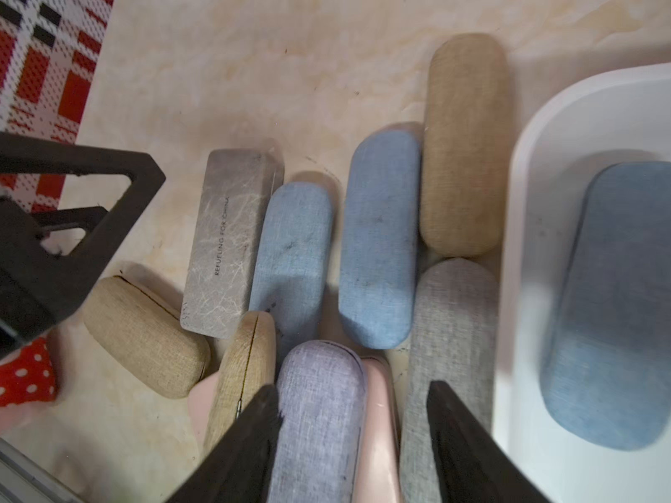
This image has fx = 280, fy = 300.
> Is the lavender case at pixel x=319, y=413 placed to the left of the hand? (Y/N)
Y
> In the camera view, which horizontal direction from the grey fabric case at pixel x=446, y=331 is the gripper in?
left
> which way vertically in the image should the gripper go to back away from the lavender case at pixel x=319, y=413, down or up?
up
> Up or down: where is the grey fabric case at pixel x=446, y=331 in the image relative to the lavender case at pixel x=319, y=413?
up
